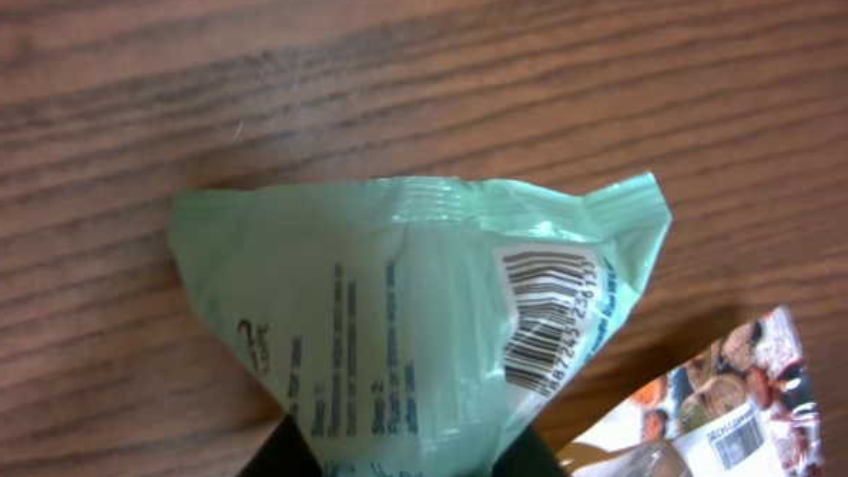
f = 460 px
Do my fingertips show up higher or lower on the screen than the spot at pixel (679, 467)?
higher
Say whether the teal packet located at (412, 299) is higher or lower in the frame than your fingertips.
higher
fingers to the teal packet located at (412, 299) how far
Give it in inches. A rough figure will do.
1
